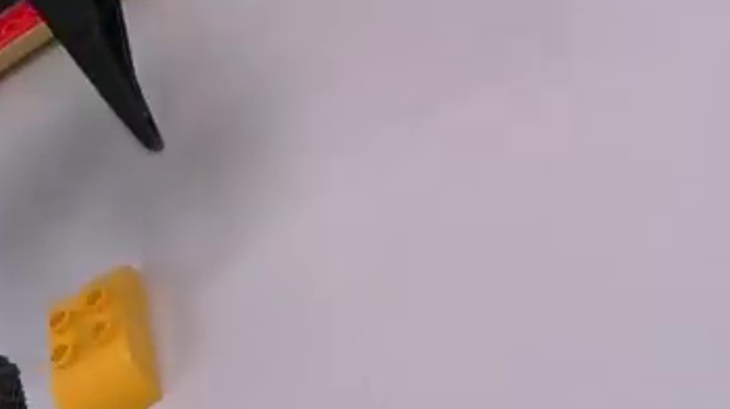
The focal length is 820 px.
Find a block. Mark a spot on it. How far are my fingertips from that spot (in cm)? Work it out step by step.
Where the fingertips would meet: at (416, 397), depth ≈ 9.5 cm
Block: at (100, 339), depth ≈ 29.4 cm
Ahead = object depth - fingertip depth = 29.4 - 9.5 = 19.9 cm
Right of the fingertips ≈ -11.3 cm
Down from the fingertips ≈ 5.2 cm
Total distance = √(ahead² + right² + down²) = √(19.9² + (-11.3)² + 5.2²) = 23.5 cm
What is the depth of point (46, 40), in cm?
48.8
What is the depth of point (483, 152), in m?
0.316
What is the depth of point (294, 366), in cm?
28.5
